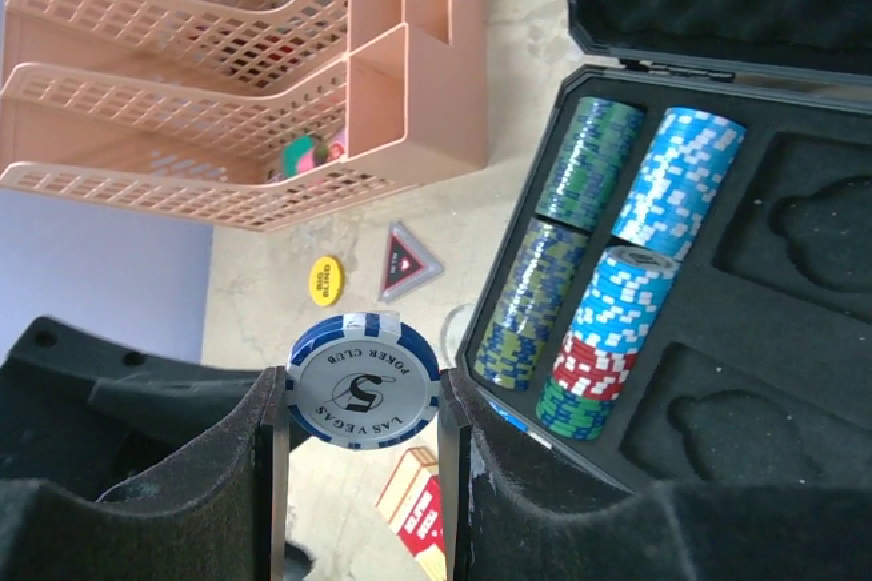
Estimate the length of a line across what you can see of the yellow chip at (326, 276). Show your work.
Physical size ≈ 5.0 cm
Opposite edges: (326, 256), (326, 305)
Size in the image = 305 - 256 = 49 px
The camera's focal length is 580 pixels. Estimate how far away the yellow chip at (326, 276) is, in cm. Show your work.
Depth = focal length * physical size / size in the image = 580 * 5.0 / 49 = 59.2 cm
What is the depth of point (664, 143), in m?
0.28
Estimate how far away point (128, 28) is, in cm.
53.6
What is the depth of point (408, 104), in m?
0.39
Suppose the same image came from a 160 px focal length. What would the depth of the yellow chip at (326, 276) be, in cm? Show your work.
Depth = focal length * physical size / size in the image = 160 * 5.0 / 49 = 16.3 cm
